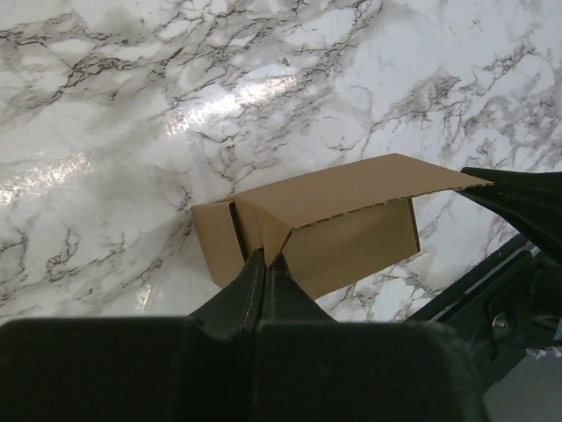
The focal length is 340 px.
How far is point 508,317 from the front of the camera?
1.393 ft

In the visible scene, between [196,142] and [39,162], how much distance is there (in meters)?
0.10

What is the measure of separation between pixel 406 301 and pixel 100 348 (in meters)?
0.36

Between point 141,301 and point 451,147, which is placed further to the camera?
point 451,147

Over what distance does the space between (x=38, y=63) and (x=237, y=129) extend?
13.0 cm

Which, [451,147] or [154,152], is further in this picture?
[451,147]

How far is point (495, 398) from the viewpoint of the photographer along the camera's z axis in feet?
1.44

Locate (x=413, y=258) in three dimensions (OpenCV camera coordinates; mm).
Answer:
(134, 45, 355)

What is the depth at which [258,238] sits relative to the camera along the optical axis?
15.2 cm

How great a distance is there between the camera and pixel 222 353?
45mm

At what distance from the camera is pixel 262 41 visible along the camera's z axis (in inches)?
10.51

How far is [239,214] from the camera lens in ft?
0.56

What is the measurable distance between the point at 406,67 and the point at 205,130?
0.688 ft

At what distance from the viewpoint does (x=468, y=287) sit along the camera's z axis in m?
0.40

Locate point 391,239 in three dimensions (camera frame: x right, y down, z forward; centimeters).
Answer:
(6.2, 1.4, 19.7)

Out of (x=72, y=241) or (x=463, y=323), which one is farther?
(x=463, y=323)

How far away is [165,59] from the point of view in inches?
9.35

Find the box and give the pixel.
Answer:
(307, 224)
